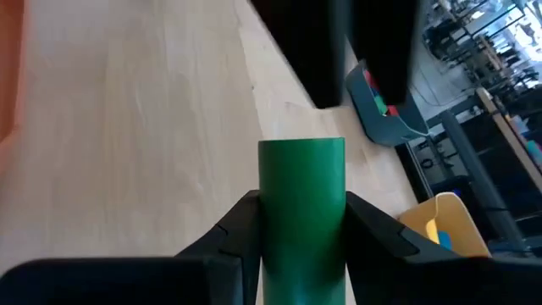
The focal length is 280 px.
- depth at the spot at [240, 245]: 0.066 metres
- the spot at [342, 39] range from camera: 0.088 metres
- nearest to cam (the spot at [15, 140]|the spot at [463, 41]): The spot at [15, 140]
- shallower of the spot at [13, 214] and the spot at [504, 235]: The spot at [13, 214]
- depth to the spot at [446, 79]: 4.701 metres
